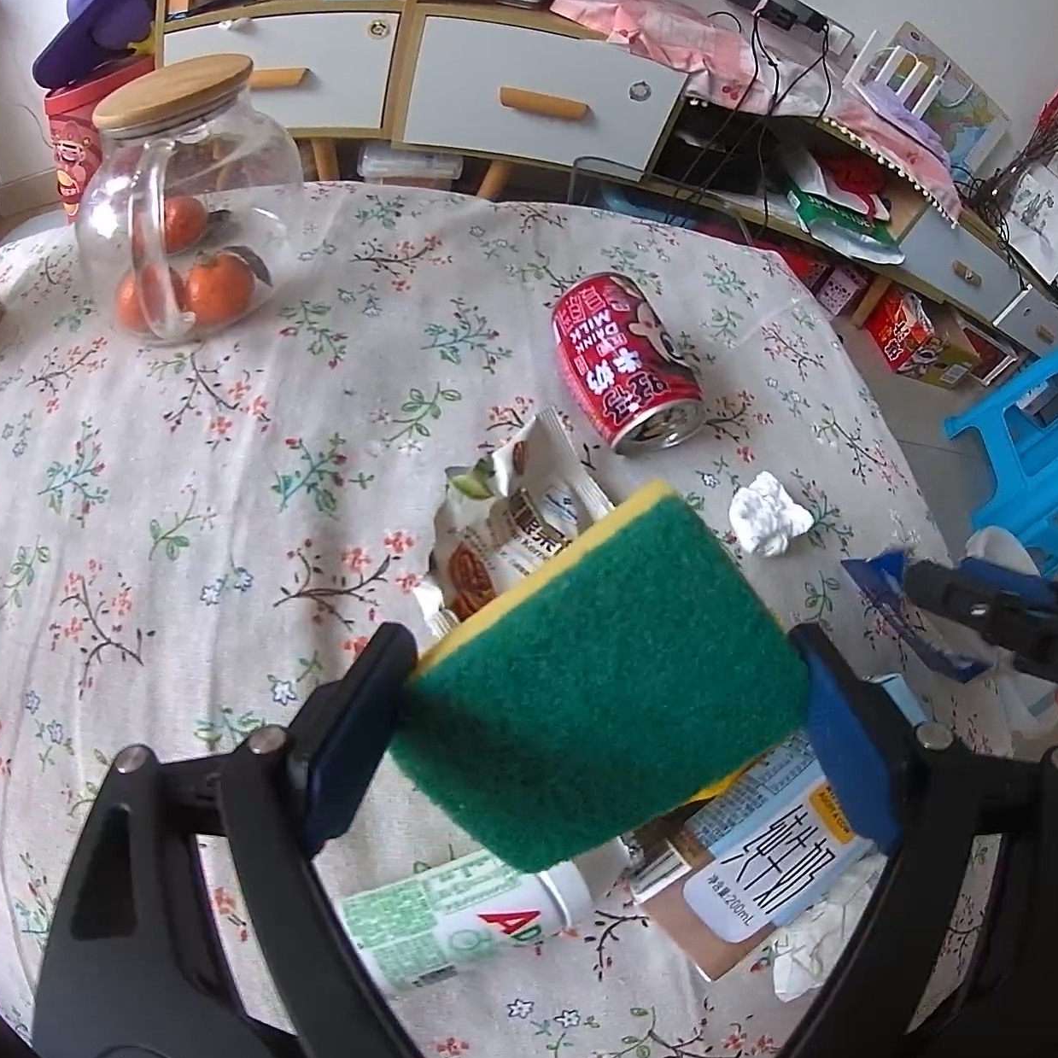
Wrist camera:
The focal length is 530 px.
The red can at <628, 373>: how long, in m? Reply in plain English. I'd say 0.092 meters.
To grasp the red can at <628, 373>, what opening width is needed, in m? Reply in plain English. I'd put it at 0.053 meters.
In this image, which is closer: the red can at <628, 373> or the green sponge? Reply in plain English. That would be the green sponge.
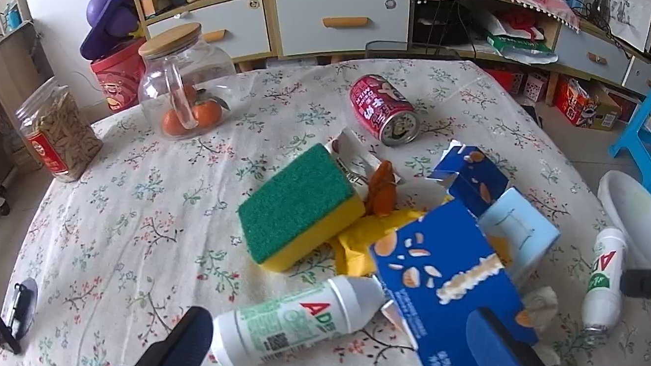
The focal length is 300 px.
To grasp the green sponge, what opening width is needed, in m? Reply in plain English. I'd put it at 0.086 meters.
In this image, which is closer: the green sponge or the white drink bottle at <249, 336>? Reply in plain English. That would be the white drink bottle.
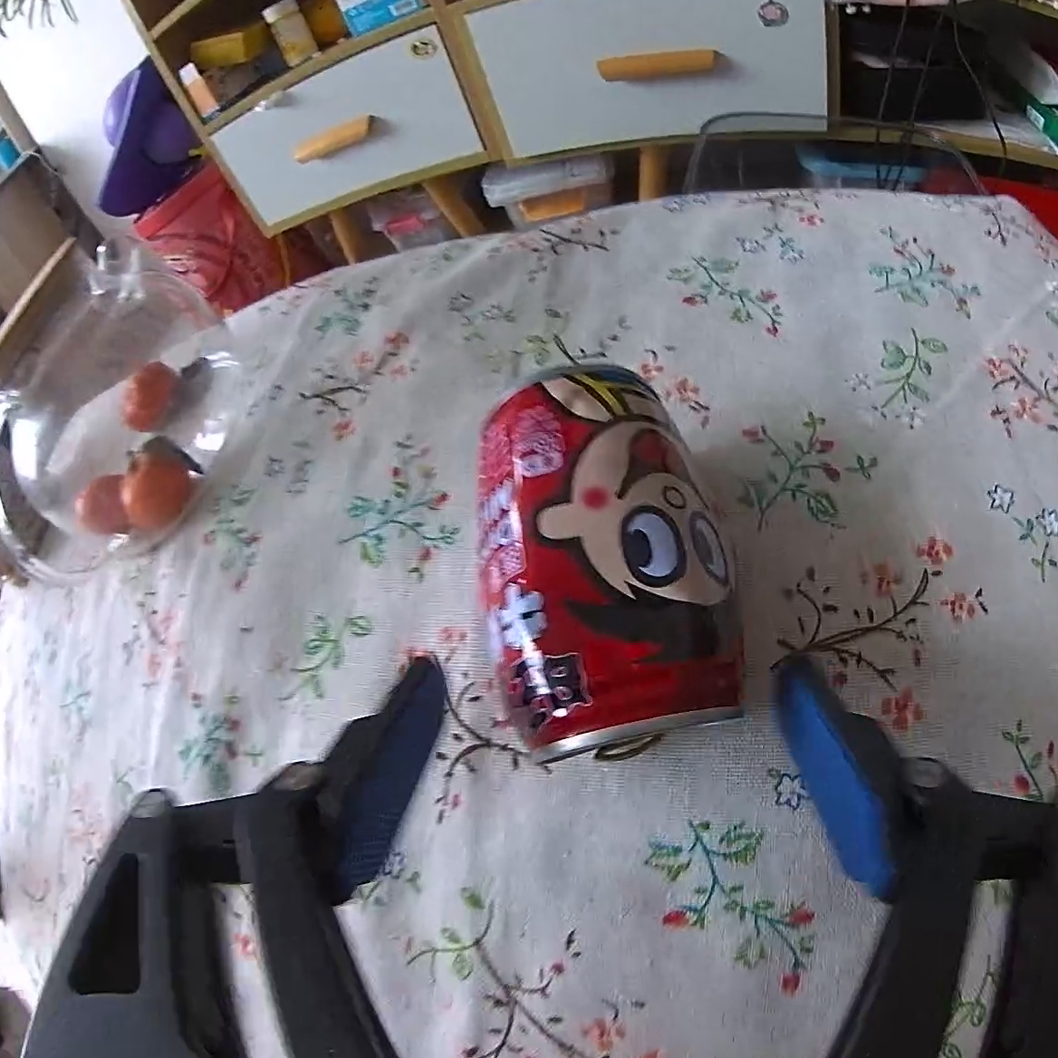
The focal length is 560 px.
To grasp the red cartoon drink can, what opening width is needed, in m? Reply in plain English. I'd put it at 0.053 meters.
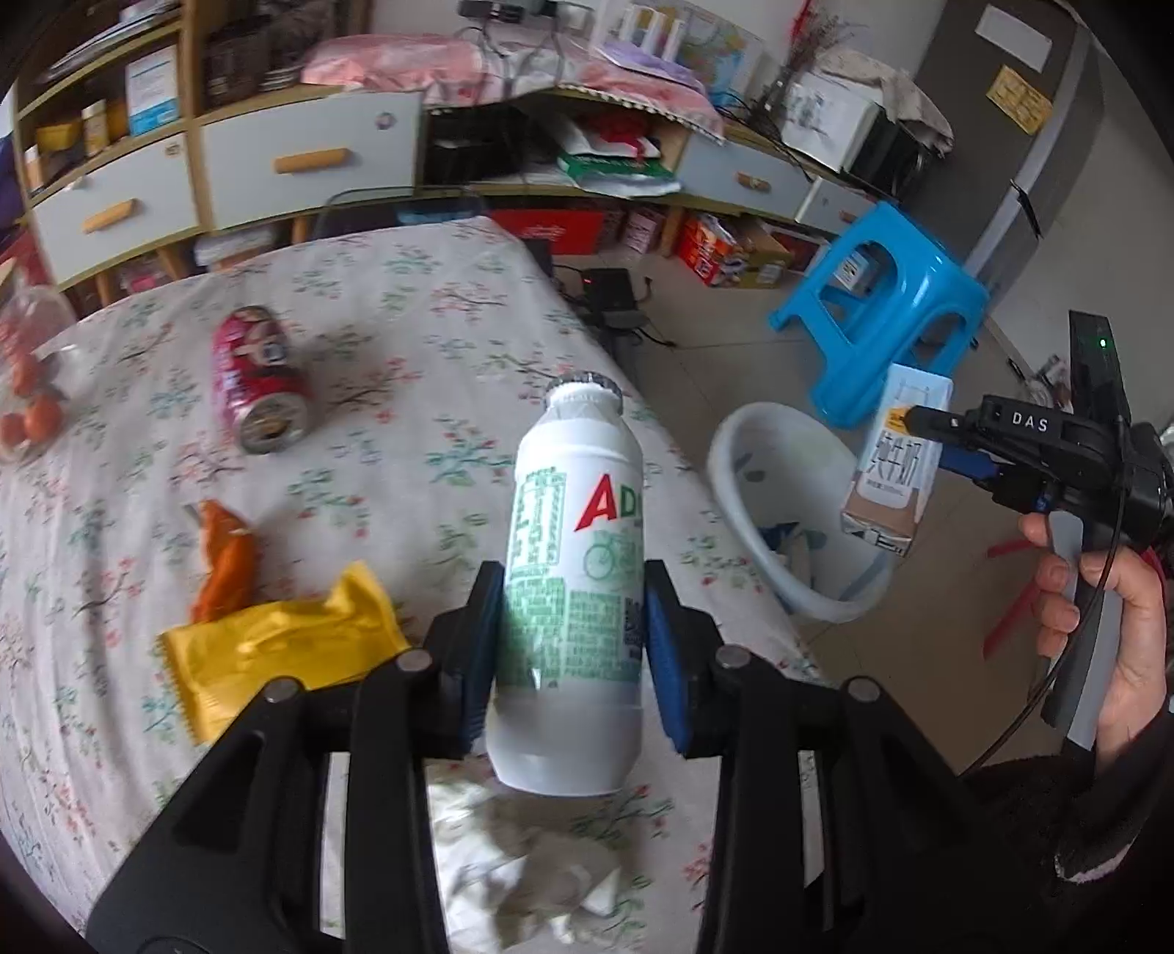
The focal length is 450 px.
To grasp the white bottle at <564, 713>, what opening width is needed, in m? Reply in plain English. I'd put it at 0.032 meters.
